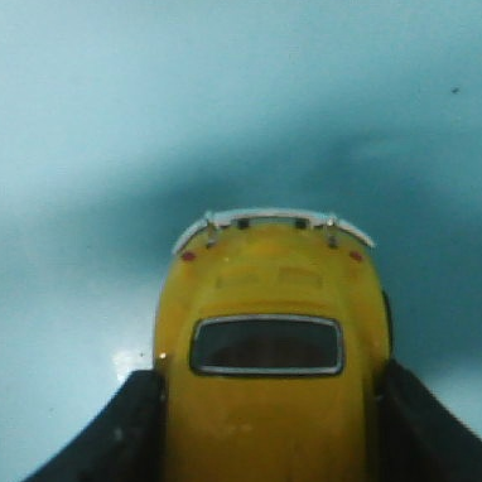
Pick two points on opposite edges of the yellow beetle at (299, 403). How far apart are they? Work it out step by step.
Physical span ≈ 3.5 cm
Edges: (167, 403), (374, 403)
Apparent span = 374 − 167 = 207 px
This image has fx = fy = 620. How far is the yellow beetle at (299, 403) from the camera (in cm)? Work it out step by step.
Depth = focal length × physical span / apparent span = 620 × 3.5 / 207 = 10.5 cm
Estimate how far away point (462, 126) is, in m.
0.14
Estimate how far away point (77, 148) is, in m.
0.15
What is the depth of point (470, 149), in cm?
14.0
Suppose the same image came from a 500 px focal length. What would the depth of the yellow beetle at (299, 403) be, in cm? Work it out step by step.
Depth = focal length × physical span / apparent span = 500 × 3.5 / 207 = 8.5 cm
